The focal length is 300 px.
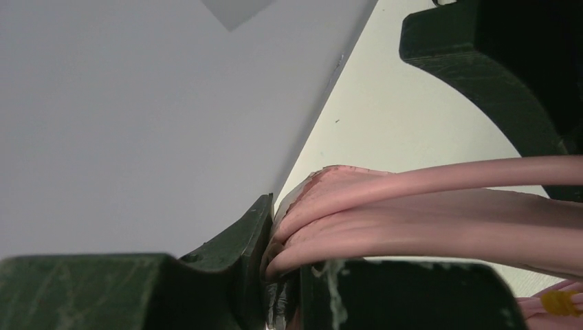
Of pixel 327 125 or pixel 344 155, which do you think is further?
pixel 327 125

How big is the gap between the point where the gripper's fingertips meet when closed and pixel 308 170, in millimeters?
596

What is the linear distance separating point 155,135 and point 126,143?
54 mm

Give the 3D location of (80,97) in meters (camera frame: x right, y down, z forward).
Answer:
(-0.375, -0.123, 0.514)

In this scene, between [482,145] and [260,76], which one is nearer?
[482,145]

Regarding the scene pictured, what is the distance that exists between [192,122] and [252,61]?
0.603 feet

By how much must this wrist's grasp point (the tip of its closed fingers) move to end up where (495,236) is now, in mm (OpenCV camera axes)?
(50, -1, -83)

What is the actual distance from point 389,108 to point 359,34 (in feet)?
0.81

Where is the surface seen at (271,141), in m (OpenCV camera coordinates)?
(-0.061, -0.067, 0.753)

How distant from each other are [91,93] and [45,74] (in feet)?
0.21

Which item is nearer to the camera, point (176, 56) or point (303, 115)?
point (176, 56)

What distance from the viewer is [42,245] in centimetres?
58.3

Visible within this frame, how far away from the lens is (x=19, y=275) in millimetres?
33

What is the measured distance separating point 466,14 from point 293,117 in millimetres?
698

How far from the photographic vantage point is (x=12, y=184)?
1.697 ft

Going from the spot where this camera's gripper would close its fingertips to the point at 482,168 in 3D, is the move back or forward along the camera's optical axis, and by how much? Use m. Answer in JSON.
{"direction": "back", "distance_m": 0.079}

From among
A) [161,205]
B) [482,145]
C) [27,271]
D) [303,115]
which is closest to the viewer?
[27,271]

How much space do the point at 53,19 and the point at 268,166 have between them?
49.8 cm

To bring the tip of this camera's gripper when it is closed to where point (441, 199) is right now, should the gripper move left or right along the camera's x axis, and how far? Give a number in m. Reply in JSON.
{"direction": "right", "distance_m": 0.046}

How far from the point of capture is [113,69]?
522 mm

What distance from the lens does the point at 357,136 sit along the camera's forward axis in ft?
2.12

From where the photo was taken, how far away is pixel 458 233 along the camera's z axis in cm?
7.0

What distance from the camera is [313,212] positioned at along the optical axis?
9.1cm

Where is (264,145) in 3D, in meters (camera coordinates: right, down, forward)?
(-0.078, -0.058, 0.746)

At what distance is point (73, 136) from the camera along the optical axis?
0.53m

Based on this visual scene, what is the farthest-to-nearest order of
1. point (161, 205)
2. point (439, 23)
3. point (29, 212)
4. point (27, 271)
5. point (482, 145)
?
point (161, 205) > point (29, 212) > point (482, 145) > point (439, 23) > point (27, 271)

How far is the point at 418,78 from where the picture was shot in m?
0.56
